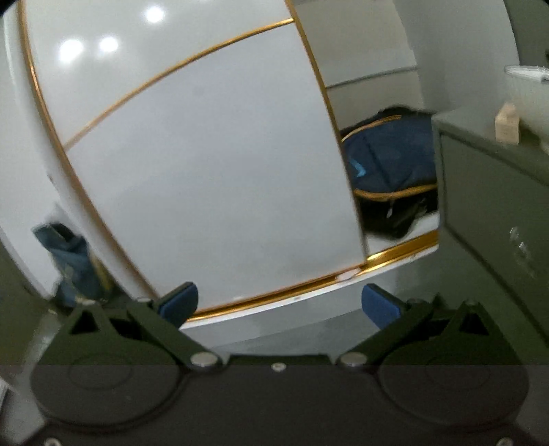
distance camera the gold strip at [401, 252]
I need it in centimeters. 59.8 cm
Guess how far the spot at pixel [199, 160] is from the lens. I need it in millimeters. 448 mm
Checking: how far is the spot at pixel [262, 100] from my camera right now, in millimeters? 401 mm
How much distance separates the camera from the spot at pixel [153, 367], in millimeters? 48 mm
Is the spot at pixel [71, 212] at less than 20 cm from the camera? no
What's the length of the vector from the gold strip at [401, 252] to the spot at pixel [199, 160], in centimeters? 51.8 cm
